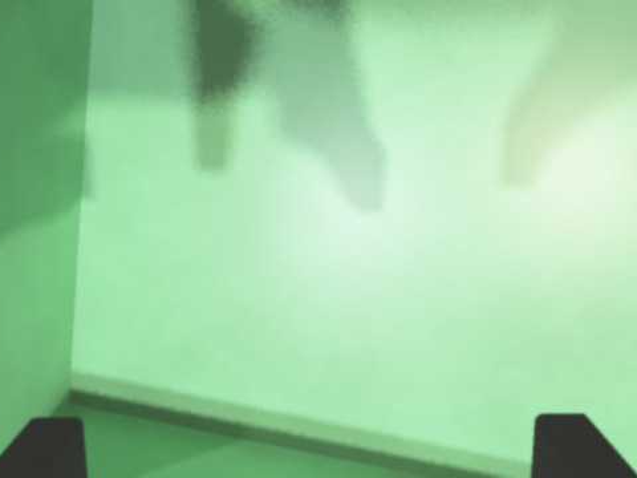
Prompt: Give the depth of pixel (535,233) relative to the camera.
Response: Pixel (535,233) appears at a camera distance of 8.5 in.

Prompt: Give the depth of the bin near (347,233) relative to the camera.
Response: The bin near (347,233) appears at a camera distance of 8.7 in.

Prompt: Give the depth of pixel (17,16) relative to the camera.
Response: Pixel (17,16) appears at a camera distance of 6.5 in.

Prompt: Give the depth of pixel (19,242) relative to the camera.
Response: Pixel (19,242) appears at a camera distance of 7.4 in.

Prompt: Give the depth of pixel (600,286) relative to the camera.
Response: Pixel (600,286) appears at a camera distance of 8.6 in.

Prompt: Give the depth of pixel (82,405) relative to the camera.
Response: Pixel (82,405) appears at a camera distance of 9.9 in.

